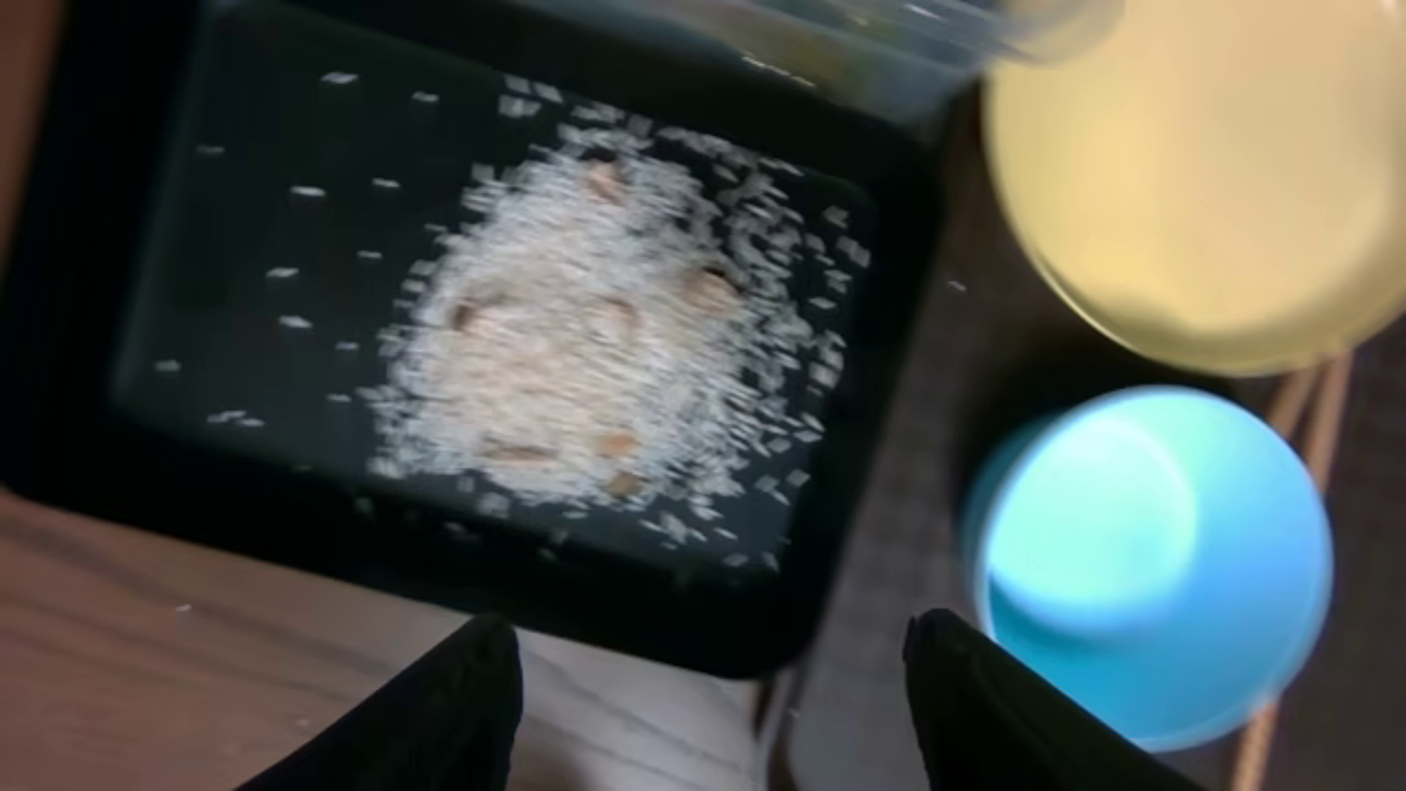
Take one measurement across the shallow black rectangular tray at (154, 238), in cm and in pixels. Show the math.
True span ≈ 27.3 cm
Edges: (30, 189), (887, 404)
Span in the image = √((887 - 30)² + (404 - 189)²) = 884 px
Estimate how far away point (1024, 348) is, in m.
0.270
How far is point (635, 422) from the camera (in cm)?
26.1
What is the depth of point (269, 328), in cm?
25.2
